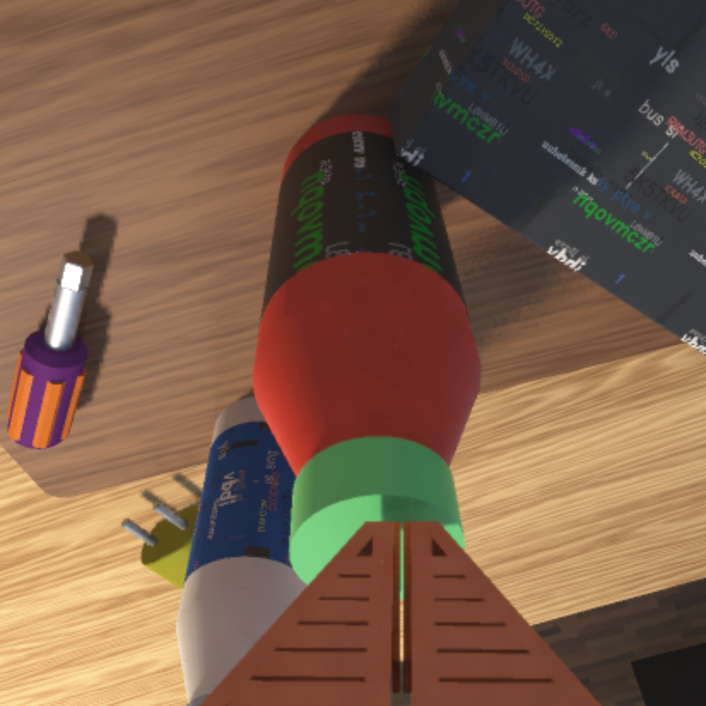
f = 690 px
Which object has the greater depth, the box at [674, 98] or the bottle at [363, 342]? the box
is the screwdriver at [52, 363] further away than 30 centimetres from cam no
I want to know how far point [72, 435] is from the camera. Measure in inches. 11.8 inches
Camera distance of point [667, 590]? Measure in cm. 182.5 centimetres
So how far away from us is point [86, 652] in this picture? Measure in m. 0.407 metres
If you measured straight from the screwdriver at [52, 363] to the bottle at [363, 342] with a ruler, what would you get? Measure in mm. 159 millimetres
